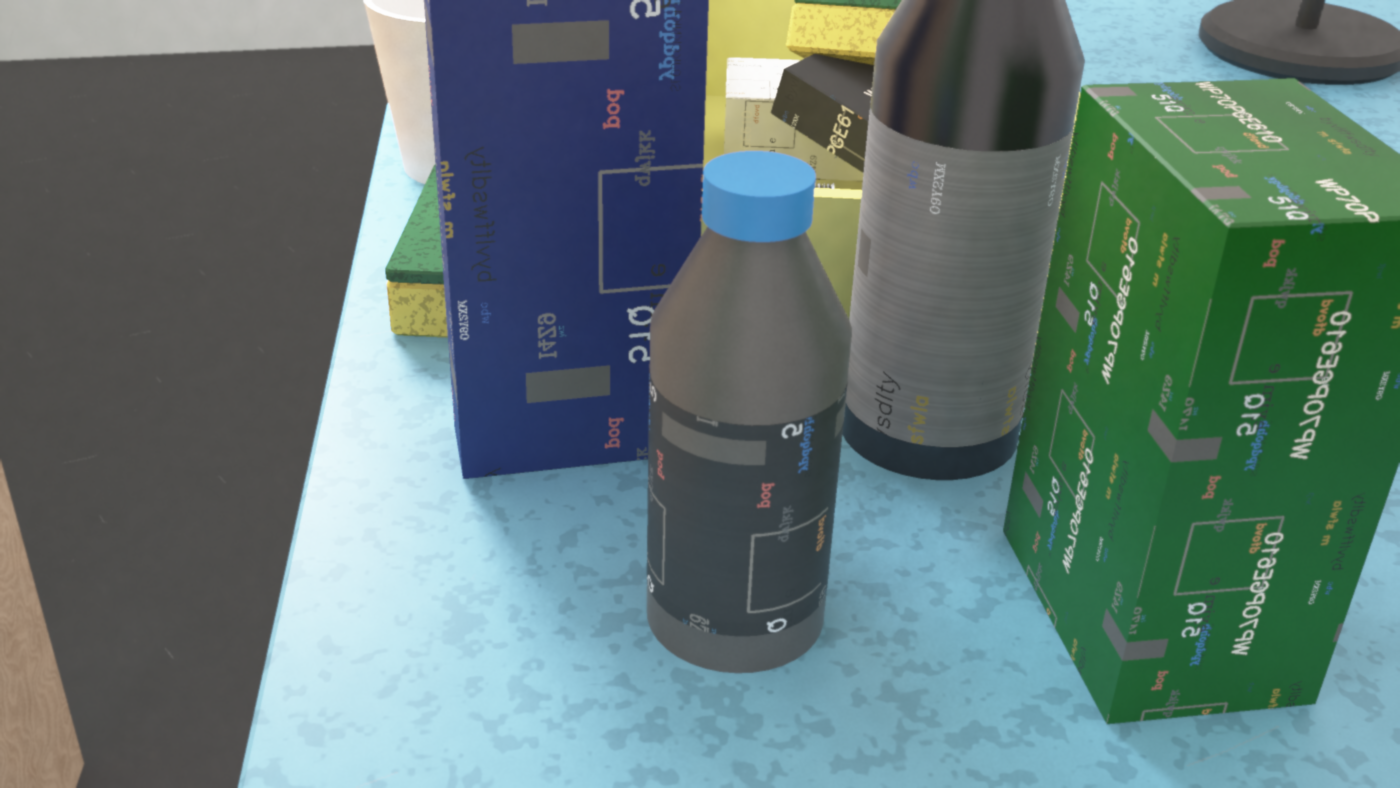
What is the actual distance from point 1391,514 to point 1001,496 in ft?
0.46

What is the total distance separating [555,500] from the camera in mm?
520

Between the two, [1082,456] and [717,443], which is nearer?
[717,443]

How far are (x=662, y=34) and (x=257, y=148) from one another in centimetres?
226.4

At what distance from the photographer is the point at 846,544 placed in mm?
504

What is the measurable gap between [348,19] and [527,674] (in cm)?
277.2

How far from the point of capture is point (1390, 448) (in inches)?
15.44

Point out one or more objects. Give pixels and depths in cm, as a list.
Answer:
- box (1211, 394): 37.3 cm

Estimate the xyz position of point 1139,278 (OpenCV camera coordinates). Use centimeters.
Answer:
(11.9, -3.1, 39.5)

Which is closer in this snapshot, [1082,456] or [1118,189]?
[1118,189]

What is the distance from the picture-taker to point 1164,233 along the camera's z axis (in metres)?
0.38

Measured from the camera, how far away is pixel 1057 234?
0.45 metres

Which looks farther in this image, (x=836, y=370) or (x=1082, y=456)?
(x=1082, y=456)

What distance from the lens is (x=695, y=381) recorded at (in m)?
0.40

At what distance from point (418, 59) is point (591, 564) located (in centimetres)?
31.4

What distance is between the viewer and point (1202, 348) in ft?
1.20

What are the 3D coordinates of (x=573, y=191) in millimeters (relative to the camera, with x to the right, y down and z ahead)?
(-41, -66, 478)

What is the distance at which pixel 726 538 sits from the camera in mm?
421
